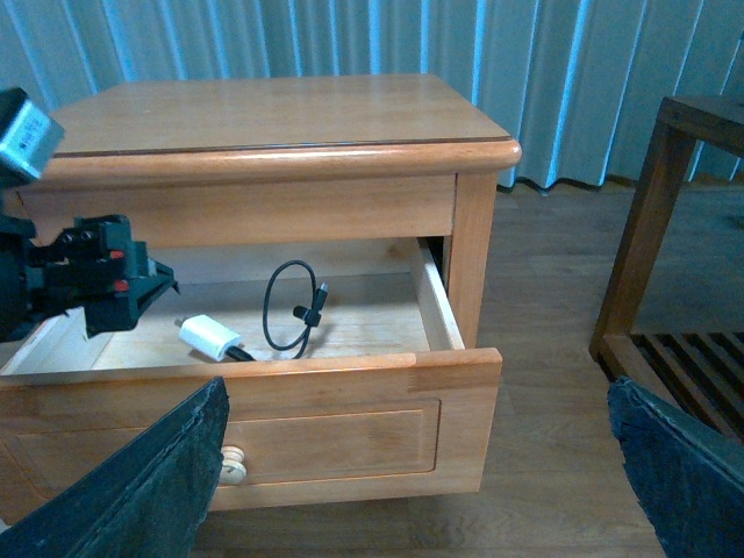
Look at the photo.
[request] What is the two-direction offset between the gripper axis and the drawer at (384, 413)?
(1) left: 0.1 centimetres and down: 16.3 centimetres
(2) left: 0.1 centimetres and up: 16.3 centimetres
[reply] 1
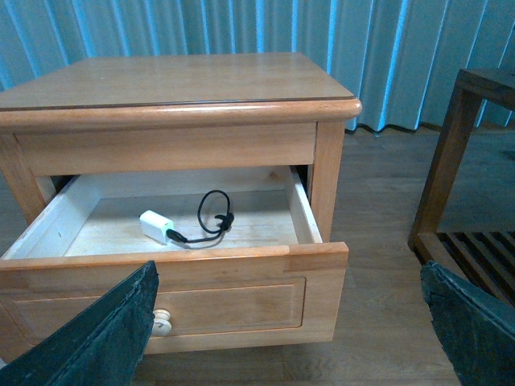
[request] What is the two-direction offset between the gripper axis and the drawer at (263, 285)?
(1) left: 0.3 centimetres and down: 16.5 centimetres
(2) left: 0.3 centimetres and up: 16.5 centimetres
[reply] 1
